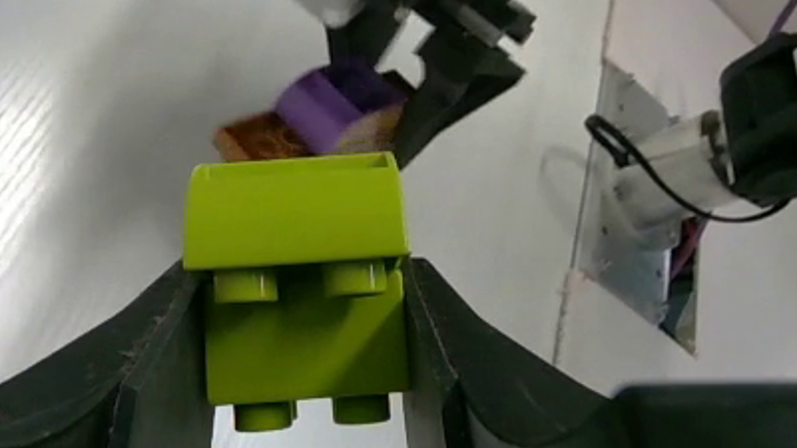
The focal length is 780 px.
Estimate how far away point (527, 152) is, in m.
0.541
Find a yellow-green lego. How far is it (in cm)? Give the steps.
Pixel: (297, 220)
Edge pixels: (290, 159), (305, 398)
Apparent size = √((305 − 290)² + (398 − 159)²) = 239 px
Physical size ≈ 3.7 cm
Depth = focal length × physical size ÷ apparent size = 780 × 3.7 ÷ 239 = 12.1 cm
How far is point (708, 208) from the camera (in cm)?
53.5
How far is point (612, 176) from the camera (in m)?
0.574
